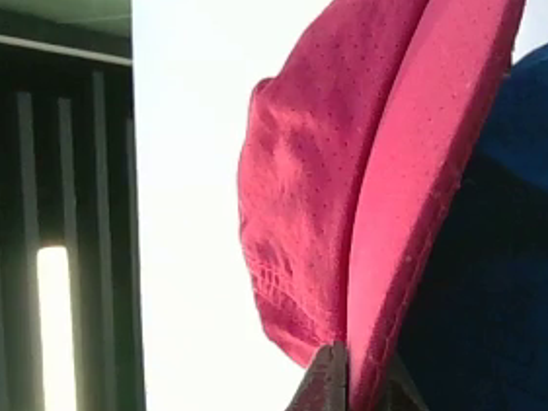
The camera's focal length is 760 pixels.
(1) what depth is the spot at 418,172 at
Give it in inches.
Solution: 4.9 inches.
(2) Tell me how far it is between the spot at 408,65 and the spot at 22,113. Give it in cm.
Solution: 283.2 centimetres.
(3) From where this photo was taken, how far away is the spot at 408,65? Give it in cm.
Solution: 14.9 centimetres.
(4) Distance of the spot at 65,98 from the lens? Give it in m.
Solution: 2.995 metres.
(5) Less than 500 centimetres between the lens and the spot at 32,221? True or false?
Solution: True.
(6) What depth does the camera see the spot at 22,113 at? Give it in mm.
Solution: 2821 millimetres.
